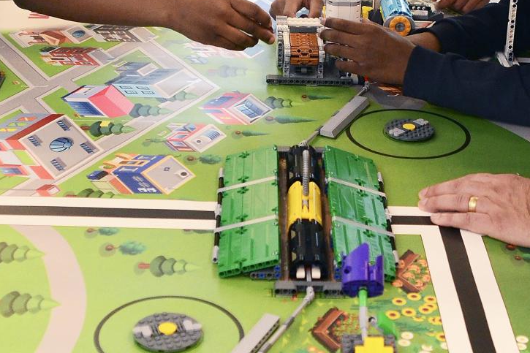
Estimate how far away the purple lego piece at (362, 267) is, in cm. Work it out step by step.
Edges: (367, 243), (367, 296)
Actual size ≈ 5.4 cm
Size in pixels = 296 − 243 = 53 px
Focal length ≈ 1030 px
Distance = focal length × actual size / size in pixels = 1030 × 5.4 / 53 = 104.9 cm
